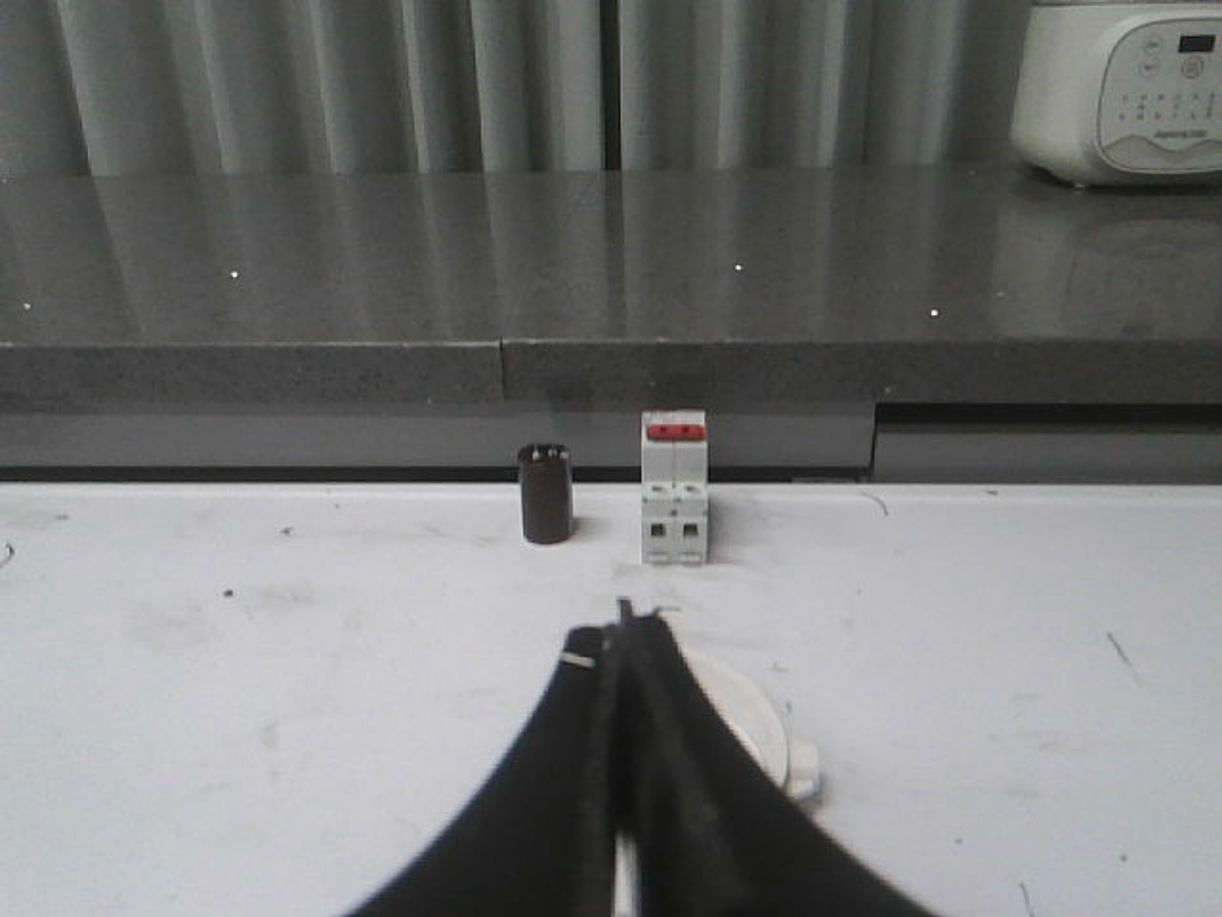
What's the physical length of the dark cylinder at (x=545, y=472)?

0.06 m

Do you know how wide the dark cylinder at (x=545, y=472) is?

0.03 m

